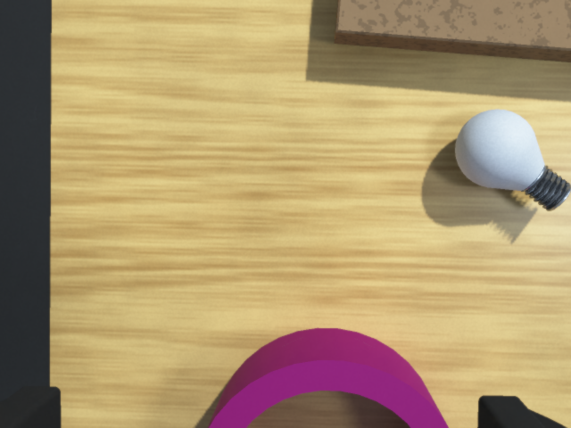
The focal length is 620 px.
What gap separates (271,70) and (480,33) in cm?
8.4

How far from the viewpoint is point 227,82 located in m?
0.259

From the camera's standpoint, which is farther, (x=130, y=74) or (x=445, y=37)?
(x=130, y=74)

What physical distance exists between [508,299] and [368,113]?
3.86 inches

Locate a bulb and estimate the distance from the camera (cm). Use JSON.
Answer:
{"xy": [508, 158], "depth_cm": 22.6}

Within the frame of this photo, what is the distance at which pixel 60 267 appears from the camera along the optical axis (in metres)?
0.266

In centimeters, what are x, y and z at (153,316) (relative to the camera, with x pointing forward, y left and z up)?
(26.5, 5.6, -4.4)

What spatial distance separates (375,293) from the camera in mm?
260

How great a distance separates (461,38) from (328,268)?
0.106 metres

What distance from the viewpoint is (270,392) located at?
0.216 metres

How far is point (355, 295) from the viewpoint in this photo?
0.855ft

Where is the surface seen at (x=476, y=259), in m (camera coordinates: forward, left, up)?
(0.258, -0.080, -0.019)

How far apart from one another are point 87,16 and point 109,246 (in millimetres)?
97

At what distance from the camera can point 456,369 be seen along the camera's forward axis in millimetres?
260

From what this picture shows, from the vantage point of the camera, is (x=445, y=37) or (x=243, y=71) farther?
(x=243, y=71)

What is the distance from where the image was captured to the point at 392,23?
0.234 meters

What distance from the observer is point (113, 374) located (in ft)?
0.877
